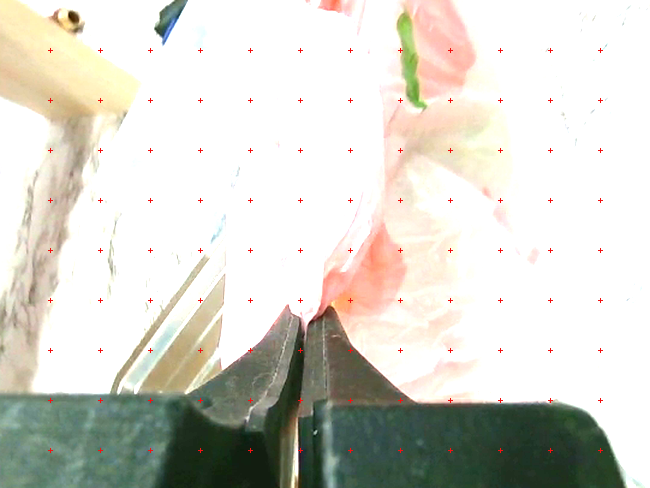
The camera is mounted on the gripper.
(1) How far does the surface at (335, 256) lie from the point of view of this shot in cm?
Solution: 12.7
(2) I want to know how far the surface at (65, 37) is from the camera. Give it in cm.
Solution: 38.8
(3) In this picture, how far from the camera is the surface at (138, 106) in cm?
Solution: 43.3
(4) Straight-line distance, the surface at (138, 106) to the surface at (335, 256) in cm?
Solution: 37.5
